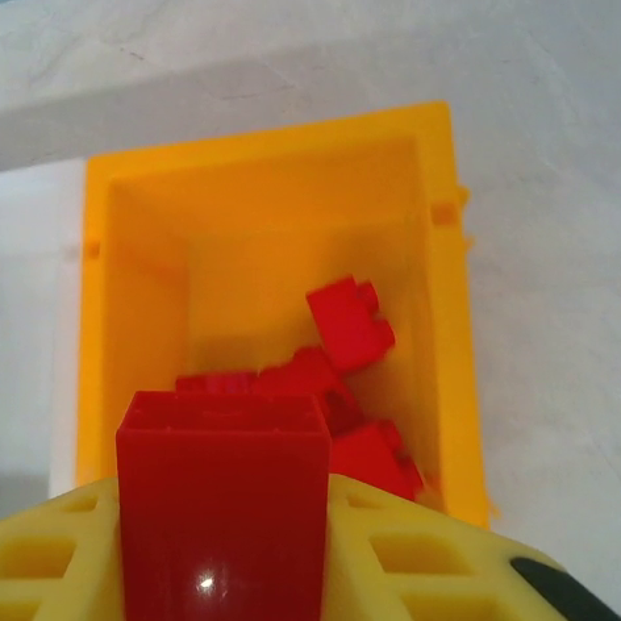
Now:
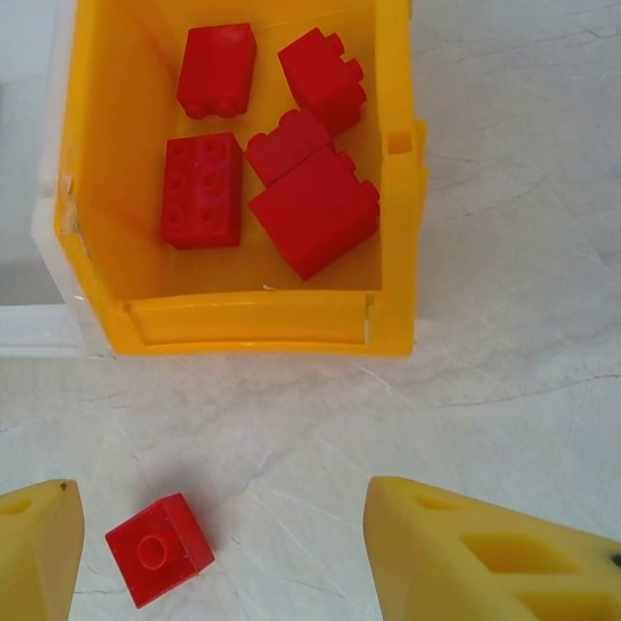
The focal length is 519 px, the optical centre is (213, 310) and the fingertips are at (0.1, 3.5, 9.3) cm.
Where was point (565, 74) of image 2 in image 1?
[616, 326]
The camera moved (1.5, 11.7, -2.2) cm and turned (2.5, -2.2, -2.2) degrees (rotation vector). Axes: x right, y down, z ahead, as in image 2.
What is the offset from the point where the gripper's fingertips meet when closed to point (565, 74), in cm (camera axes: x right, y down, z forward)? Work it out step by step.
Match in image 1: (616, 326)
Lens distortion: small
With the camera's turn undone = (616, 326) rotated by (-2.5, 2.2, 2.2) degrees = (649, 366)
Shift in y = 366 - 74 = 292 px
Pixels from centre = 366 - 310 = 56 px
Depth = (focal length * move down - pixels from centre * move ahead) / shift = (519 * 11.7 - 56 * (-2.2)) / 292 = (6072.3 - (-123.2)) / 292 = 6195.5 / 292 = 21.2 cm
Right of the camera: about 14.6 cm
Down from the camera: about -9.8 cm
From the fingertips = (right, down, depth) - fingertips = (14.6, -9.8, 21.2) - (0.1, 3.5, 9.3) = (14.5, -13.3, 11.9) cm
Would closing now pinch that exact spot? no
